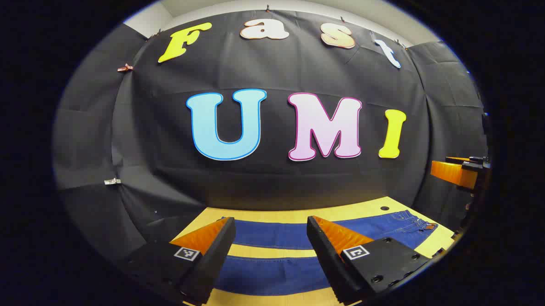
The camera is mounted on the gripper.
Prompt: Tell me which of the spot at pixel (307, 66) and the spot at pixel (266, 225) is more distant from the lens. Use a full sentence.
Response: Out of the spot at pixel (307, 66) and the spot at pixel (266, 225), the one further from the camera is the spot at pixel (266, 225).

Prompt: depth from camera for the spot at pixel (294, 225)
Use mm. Use a full sentence.
Response: The camera sees the spot at pixel (294, 225) at a depth of 587 mm.

Prompt: What's the z-distance of the spot at pixel (217, 236) from the camera in mm? Use a full sentence.
Response: The spot at pixel (217, 236) is at a depth of 102 mm.

Prompt: How far are the spot at pixel (202, 207) and the spot at pixel (200, 127) from each other in mm? Use a full sentence.
Response: distance from the spot at pixel (202, 207) to the spot at pixel (200, 127) is roughly 511 mm

Prompt: What's the range from the camera to the spot at pixel (200, 127) in mm? Use a full sentence.
Response: The scene depth at the spot at pixel (200, 127) is 556 mm.

Prompt: Estimate the true distance between the spot at pixel (294, 225) and the spot at pixel (171, 97). Use mm. Use a full sentence.
Response: A string stretched from the spot at pixel (294, 225) to the spot at pixel (171, 97) would measure 863 mm.

